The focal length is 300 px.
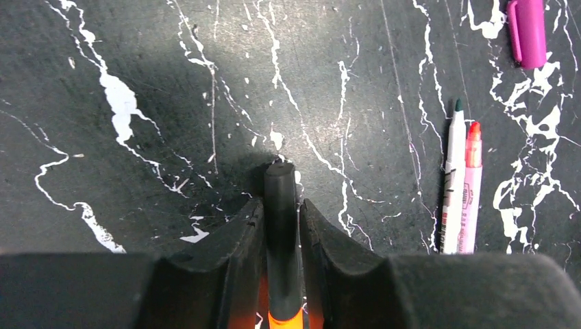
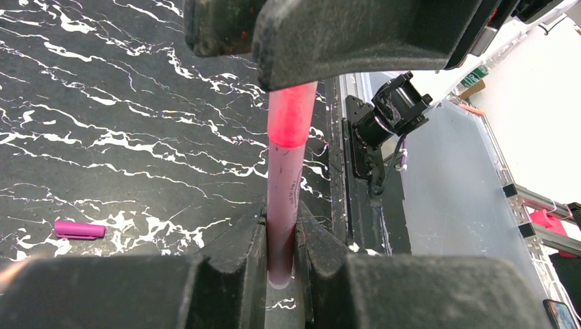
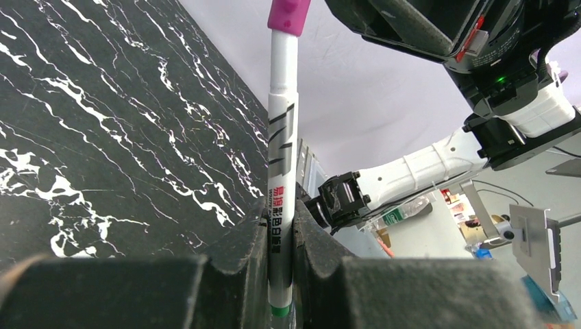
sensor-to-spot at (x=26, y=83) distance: 11in.
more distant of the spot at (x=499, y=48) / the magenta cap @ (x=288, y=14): The spot at (x=499, y=48).
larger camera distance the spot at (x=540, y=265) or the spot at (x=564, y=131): The spot at (x=540, y=265).
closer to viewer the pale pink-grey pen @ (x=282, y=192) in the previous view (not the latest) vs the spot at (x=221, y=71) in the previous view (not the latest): The pale pink-grey pen @ (x=282, y=192) in the previous view (not the latest).
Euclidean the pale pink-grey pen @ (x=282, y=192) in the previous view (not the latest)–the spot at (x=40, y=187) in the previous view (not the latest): 12in.
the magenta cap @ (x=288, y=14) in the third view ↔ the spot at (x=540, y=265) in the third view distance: 34in.
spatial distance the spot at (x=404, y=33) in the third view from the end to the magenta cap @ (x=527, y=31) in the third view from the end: 3in.
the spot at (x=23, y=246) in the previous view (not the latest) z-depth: 10in.
